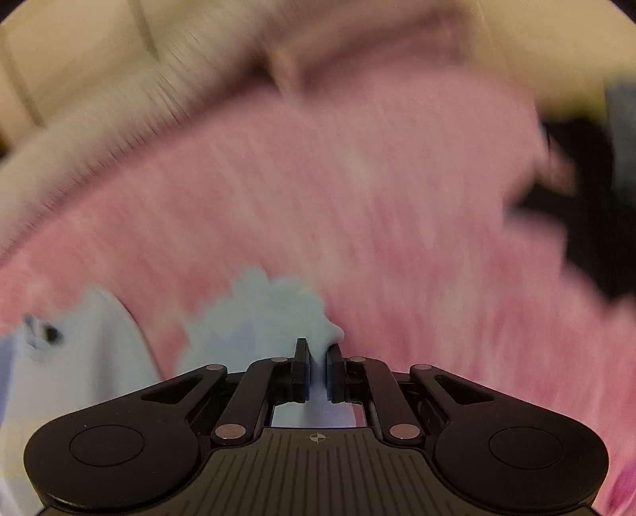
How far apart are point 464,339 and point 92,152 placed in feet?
2.040

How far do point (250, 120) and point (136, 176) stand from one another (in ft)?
0.688

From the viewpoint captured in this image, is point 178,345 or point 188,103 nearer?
point 178,345

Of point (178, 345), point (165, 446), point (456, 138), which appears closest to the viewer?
point (165, 446)

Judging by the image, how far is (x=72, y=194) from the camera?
1.401ft

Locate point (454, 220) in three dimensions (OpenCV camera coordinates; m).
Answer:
(0.138, -0.050, 0.257)

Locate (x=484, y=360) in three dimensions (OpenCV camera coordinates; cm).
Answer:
(12.8, 6.6, 18.3)

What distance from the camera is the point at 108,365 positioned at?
0.772 feet

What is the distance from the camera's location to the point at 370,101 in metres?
0.397

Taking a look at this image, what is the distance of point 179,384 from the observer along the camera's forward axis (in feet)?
0.249

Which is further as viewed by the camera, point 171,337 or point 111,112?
point 111,112

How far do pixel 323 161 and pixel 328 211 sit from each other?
85 mm

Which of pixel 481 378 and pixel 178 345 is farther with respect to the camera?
pixel 178 345

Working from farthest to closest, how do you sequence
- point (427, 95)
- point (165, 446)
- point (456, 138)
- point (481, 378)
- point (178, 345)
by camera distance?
point (427, 95) → point (456, 138) → point (178, 345) → point (481, 378) → point (165, 446)

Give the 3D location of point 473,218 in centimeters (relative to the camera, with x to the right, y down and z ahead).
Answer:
(15.9, -5.3, 25.4)

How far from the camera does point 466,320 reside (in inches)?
8.04

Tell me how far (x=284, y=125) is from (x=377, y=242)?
254 mm

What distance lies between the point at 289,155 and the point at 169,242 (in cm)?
18.2

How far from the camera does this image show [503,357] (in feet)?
0.591

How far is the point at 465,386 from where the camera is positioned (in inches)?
2.83

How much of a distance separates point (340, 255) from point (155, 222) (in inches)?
9.44

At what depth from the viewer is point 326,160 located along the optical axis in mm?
336

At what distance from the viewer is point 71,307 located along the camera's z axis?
287mm
